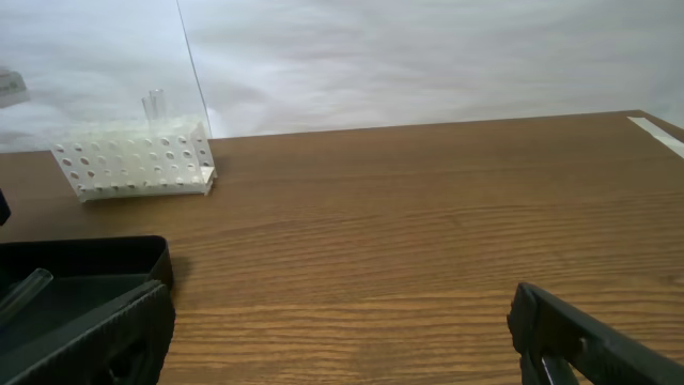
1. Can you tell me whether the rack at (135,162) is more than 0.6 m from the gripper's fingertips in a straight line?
no
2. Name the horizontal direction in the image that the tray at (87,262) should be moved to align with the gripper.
right
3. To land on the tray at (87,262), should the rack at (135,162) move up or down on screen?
down
